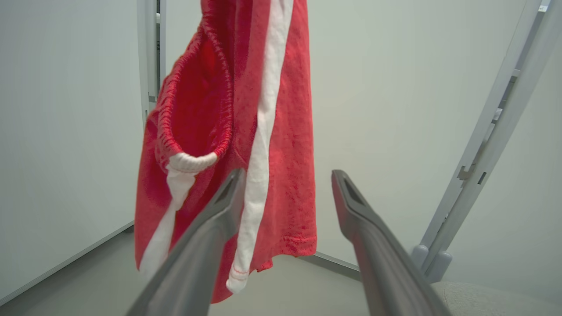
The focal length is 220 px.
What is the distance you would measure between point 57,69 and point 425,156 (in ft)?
2.99

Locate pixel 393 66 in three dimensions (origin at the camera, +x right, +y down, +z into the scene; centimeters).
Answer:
(28.7, -23.0, 54.1)

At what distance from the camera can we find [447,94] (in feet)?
1.72

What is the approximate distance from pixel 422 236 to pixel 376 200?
0.562 ft

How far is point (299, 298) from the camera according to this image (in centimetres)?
66.5

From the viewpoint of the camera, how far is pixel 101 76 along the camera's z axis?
53.6 cm

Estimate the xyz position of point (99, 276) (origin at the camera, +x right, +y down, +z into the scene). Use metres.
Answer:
(-0.548, 0.361, 0.626)

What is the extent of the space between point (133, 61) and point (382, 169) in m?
0.78

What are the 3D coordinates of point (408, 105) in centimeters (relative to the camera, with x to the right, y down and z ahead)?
(33.4, -13.4, 55.6)

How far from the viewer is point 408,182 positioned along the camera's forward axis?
1.994 ft

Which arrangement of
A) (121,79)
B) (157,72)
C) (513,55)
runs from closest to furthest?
(513,55) < (121,79) < (157,72)

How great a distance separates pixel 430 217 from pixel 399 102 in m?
0.34

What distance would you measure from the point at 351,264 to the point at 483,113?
0.58 meters

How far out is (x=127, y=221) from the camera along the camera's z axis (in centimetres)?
73.3

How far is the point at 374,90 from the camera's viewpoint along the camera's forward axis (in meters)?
0.57

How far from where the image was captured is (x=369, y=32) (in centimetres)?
53.3

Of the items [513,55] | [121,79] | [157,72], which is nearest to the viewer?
[513,55]

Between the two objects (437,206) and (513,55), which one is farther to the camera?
(437,206)

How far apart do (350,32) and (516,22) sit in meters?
0.36

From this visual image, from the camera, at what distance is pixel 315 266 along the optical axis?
2.594ft

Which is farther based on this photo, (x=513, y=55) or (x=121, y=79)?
(x=121, y=79)

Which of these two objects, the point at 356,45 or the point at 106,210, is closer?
the point at 356,45

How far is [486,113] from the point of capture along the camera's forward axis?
51.1 cm
